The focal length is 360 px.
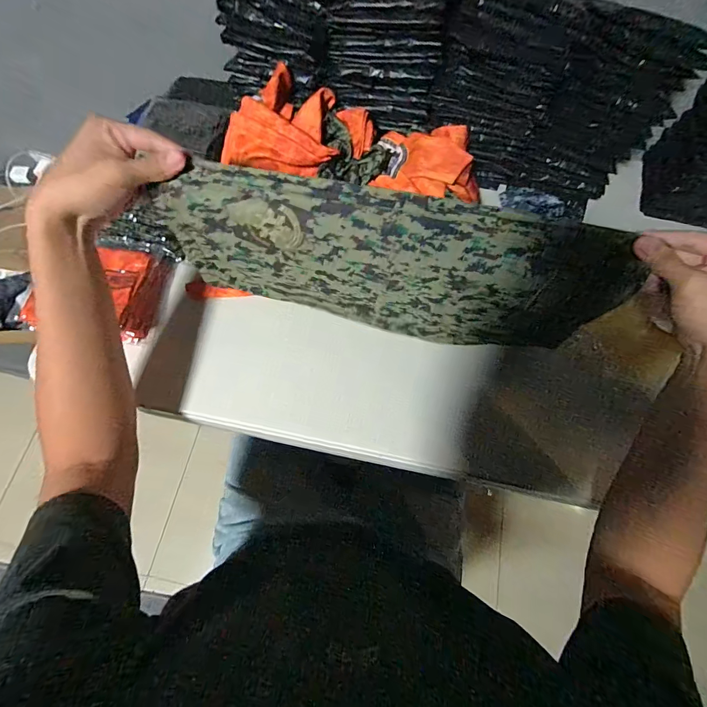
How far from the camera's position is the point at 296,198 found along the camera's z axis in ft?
1.116

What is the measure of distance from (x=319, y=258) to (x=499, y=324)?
22.6 cm

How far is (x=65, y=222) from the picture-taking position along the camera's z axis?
0.313m

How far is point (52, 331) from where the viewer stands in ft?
1.099

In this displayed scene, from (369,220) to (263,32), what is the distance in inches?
13.24

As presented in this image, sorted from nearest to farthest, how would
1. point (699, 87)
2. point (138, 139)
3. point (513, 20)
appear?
1. point (138, 139)
2. point (513, 20)
3. point (699, 87)

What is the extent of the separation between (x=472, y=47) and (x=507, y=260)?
0.284 m

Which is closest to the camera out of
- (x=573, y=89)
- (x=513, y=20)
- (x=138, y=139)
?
(x=138, y=139)

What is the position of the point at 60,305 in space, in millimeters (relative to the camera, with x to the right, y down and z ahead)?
(-274, -45, 333)

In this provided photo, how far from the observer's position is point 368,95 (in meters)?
0.496

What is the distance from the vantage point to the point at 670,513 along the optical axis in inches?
13.54

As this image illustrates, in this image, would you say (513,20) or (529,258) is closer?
(529,258)

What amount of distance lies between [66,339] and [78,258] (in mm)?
78

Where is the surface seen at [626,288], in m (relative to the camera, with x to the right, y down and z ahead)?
(0.268, -0.064, 0.350)

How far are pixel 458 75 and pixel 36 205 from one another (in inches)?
19.21

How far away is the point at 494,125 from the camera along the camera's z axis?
0.495 m

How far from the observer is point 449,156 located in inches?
19.45

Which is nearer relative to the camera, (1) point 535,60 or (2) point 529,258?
(2) point 529,258

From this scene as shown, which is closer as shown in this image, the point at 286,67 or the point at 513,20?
the point at 513,20

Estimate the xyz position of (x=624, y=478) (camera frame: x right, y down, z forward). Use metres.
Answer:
(0.292, 0.134, 0.385)

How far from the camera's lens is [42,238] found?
0.310 meters

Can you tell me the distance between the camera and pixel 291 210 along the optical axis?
34.6 cm

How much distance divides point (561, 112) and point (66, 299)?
62.0 centimetres
